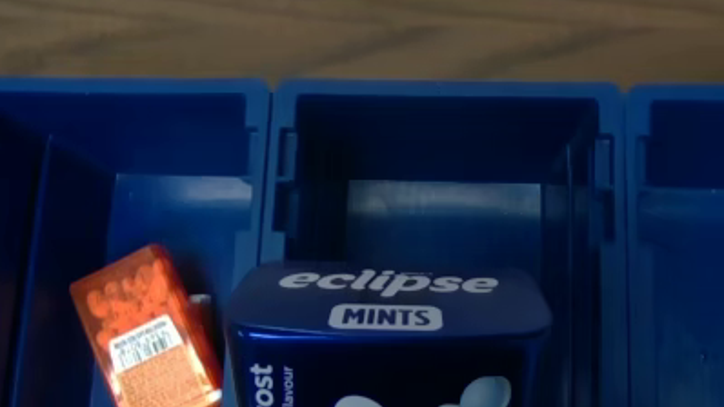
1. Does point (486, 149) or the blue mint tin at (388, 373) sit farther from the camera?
Point (486, 149), by depth.
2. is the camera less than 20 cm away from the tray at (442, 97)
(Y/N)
Y.
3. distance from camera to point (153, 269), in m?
Depth: 0.224 m.
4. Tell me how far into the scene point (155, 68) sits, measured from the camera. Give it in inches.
The camera is 11.0 in from point (155, 68).
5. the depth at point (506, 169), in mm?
It's roughly 226 mm from the lens.
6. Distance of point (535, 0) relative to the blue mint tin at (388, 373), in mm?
Close to 239 mm.
